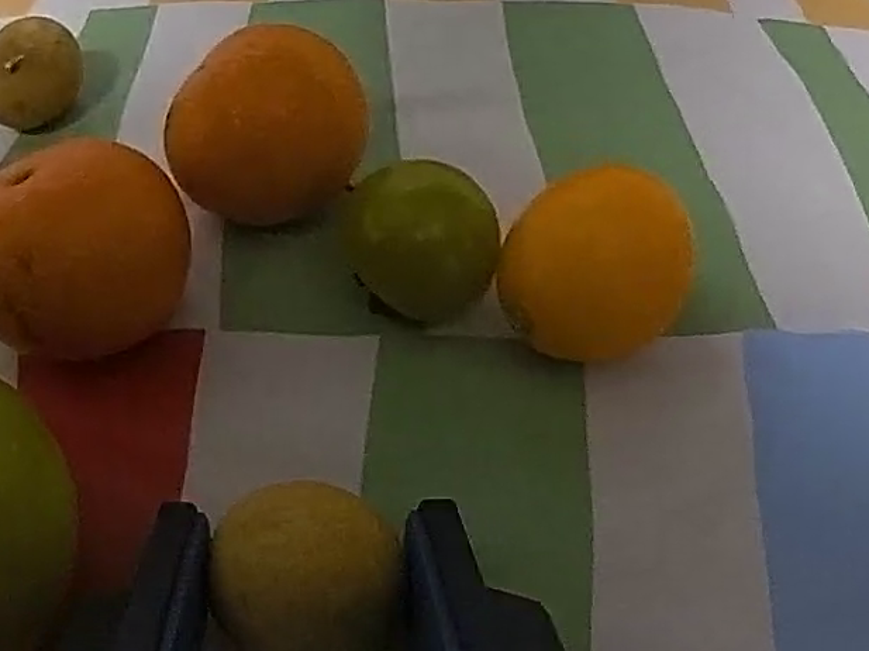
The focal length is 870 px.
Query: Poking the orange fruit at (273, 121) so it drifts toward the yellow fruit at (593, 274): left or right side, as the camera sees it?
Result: left
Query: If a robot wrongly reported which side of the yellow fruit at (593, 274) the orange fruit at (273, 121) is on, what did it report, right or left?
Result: right
